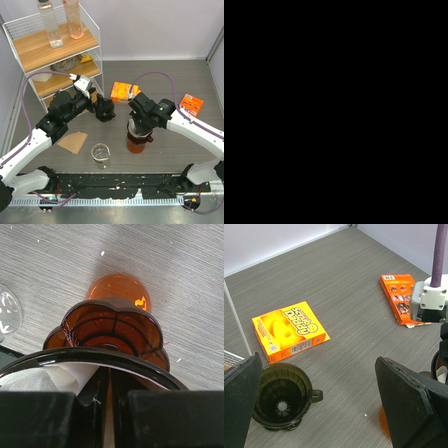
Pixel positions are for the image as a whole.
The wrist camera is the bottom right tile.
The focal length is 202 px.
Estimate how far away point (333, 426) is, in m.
0.380
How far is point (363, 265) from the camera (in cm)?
66.7
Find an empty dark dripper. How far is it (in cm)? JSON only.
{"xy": [282, 397], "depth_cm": 38.9}
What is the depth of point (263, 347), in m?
0.413
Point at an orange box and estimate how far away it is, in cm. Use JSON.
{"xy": [289, 336], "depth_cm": 43.4}
